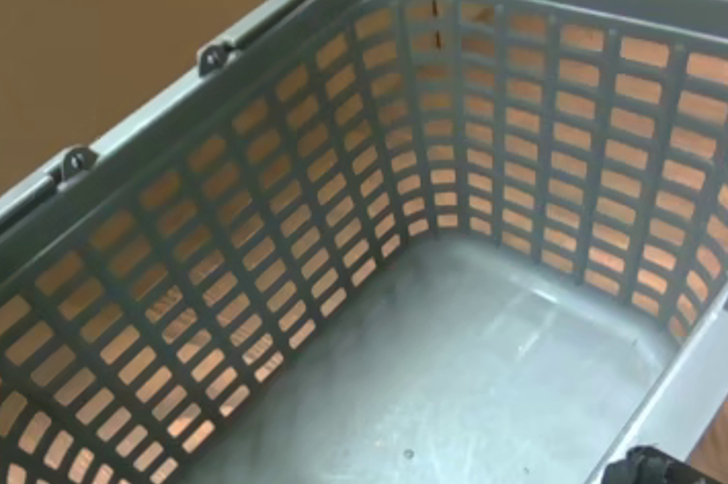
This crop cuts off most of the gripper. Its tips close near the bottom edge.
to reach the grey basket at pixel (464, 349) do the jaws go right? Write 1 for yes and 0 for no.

1

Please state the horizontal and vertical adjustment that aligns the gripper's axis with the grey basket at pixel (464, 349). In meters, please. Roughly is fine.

right: 0.12 m and down: 0.22 m

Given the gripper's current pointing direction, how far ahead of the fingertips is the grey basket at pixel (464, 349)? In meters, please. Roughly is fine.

~0.35 m

